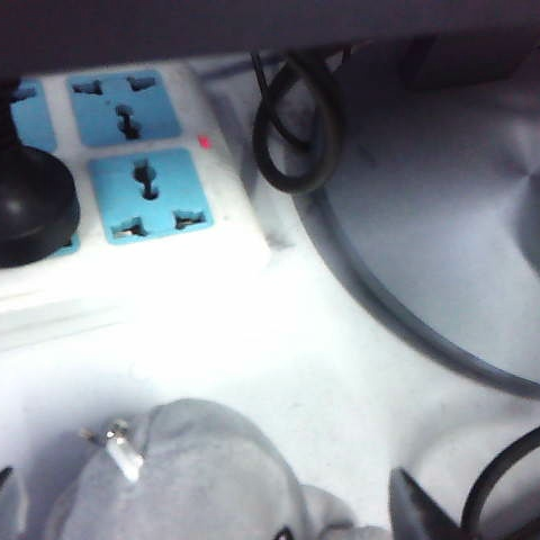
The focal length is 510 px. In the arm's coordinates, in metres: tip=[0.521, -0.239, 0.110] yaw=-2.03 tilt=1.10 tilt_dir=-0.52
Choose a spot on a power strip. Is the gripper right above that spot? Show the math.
Power strip: pixel (128, 124)
Going straight down, the gripper lands at: (202, 476)
Offset right in the picture ≈ -0.035 m
Offset up in the picture ≈ 0.122 m
Picture right, in the arm's axes = (cos(yaw), sin(yaw)) = (cos(-2.03), sin(-2.03)) = (-0.443, -0.896)
Picture up, in the arm's axes = (-sin(yaw), cos(yaw)) = (0.896, -0.443)
Move = offset right × picture right + offset up × picture up = -0.035 × (-0.443, -0.896) + 0.122 × (0.896, -0.443) = (0.125, -0.023) m
Target = tip + move = (0.521, -0.239) + (0.125, -0.023) = (0.646, -0.262) m
Length of the move = √(0.125² + (-0.023)²) = 0.127 m
Lined up (within 0.02 m)? 0.127 ≥ 0.02, so no
